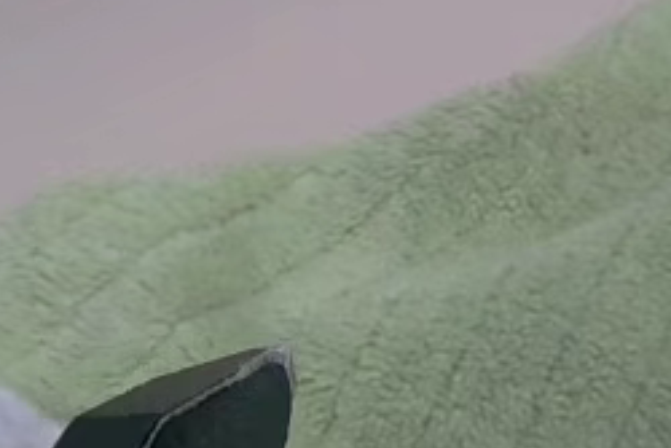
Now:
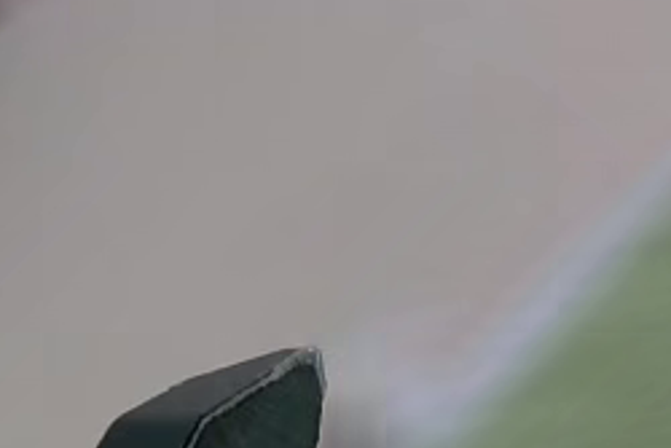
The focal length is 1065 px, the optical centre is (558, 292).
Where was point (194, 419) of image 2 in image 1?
on the gripper
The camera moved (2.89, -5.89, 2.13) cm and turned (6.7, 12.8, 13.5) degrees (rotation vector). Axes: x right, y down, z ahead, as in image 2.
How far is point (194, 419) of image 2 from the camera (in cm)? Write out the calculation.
In image 1: it moves with the camera, so can't triangulate
Depth ~ 7.5 cm
